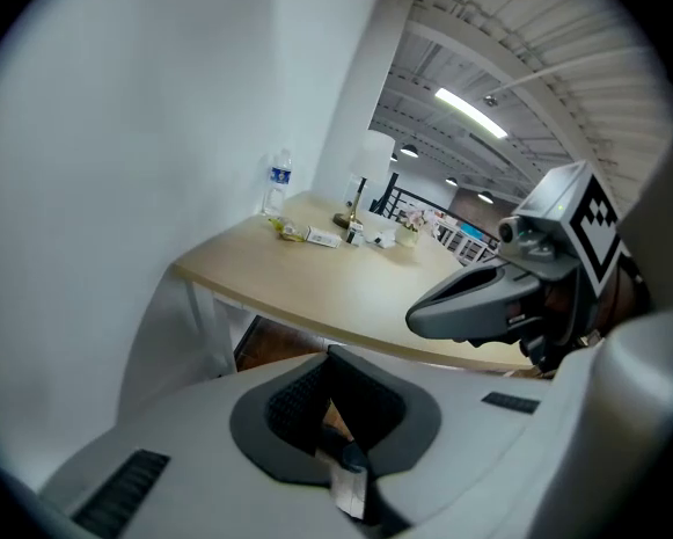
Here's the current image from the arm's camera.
Q1. what is distance of the point at [396, 124] to the camera
A rough figure will do. Reply in plain English.
A1. 399 centimetres from the camera.

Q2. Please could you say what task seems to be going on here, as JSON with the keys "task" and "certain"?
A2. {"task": "possibly tidying or picking up small items from a tabletop with robotic grippers", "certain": false}

Q3. In this picture, how far from the camera is the litter at [308, 237]? A rough figure will do. Reply in plain English.
A3. Looks like 46 centimetres.

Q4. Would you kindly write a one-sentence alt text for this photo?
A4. A wide-angle view past dark gripper fingers shows a table with a lamp, a bottle and a few small items, with a second robotic gripper on the right.

Q5. Check whether the point at [402, 126] lies at a greater depth than the point at [382, 243].
A5. Yes.

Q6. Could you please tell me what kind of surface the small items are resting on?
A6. A light wood-coloured table

